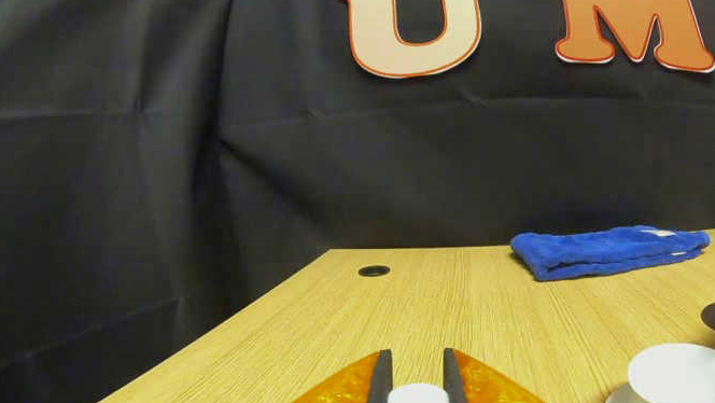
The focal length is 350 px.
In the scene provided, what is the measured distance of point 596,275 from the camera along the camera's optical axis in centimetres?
44.8

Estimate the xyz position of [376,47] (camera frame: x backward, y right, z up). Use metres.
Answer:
(-0.690, 0.030, 0.383)

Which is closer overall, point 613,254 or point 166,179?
point 613,254

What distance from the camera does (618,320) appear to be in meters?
0.300

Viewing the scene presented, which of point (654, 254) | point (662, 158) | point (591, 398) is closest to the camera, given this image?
point (591, 398)

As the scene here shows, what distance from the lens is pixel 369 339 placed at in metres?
0.364

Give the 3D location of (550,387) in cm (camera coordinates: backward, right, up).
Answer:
(-22.2, 16.0, -18.4)

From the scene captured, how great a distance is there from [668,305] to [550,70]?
0.527m

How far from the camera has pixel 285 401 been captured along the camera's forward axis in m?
0.247

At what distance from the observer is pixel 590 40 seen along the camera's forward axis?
0.500 meters

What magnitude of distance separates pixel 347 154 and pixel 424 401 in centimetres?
68.1

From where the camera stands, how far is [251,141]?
77.2cm

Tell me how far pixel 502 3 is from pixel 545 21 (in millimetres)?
99

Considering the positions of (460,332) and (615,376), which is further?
(460,332)

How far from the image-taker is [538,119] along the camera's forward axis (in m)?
0.589

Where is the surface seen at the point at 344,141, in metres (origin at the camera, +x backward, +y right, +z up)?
(-0.747, -0.032, 0.148)

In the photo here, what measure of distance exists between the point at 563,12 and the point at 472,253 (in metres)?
0.615

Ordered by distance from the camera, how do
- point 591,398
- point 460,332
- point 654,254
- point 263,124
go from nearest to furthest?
point 591,398 → point 460,332 → point 654,254 → point 263,124

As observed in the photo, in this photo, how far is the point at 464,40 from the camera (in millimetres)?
614

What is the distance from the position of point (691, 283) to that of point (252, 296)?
3.017ft

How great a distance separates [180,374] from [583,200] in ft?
2.421

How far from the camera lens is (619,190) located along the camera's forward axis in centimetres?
54.9

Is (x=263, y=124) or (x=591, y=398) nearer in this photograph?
(x=591, y=398)
